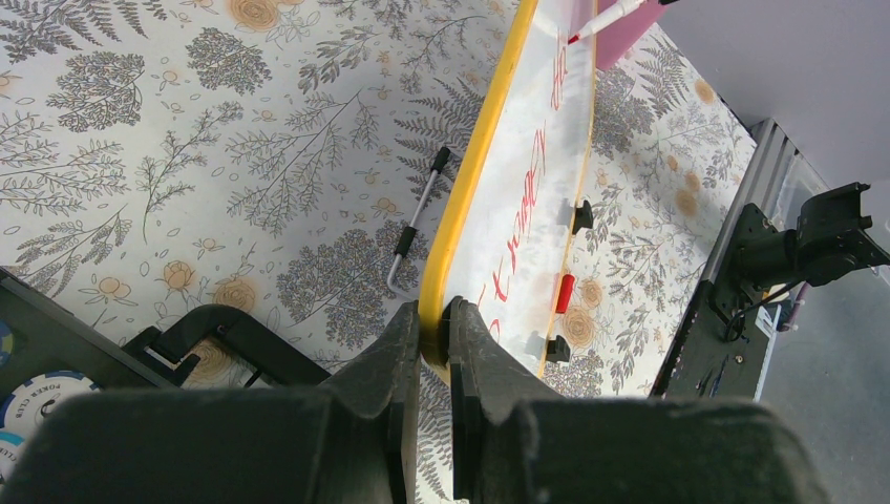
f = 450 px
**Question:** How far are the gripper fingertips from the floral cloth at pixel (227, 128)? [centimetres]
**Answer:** 28.6

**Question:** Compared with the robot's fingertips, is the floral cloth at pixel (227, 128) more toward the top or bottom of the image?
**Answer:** top

